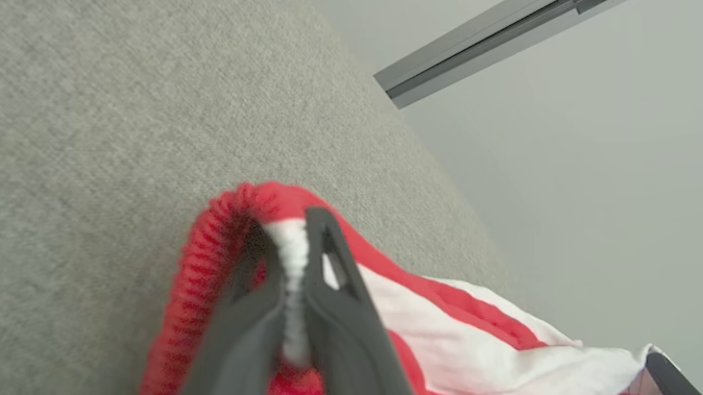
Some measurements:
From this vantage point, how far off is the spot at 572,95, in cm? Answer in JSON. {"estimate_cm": 63.8}
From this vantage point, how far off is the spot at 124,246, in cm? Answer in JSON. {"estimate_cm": 12.0}
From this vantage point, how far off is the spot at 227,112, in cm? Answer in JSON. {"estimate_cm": 17.4}
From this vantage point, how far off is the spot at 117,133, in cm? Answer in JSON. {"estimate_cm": 13.1}
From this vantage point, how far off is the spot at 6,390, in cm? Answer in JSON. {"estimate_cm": 8.9}
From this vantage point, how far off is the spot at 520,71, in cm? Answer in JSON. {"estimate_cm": 62.8}
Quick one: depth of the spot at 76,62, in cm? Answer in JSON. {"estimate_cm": 12.9}
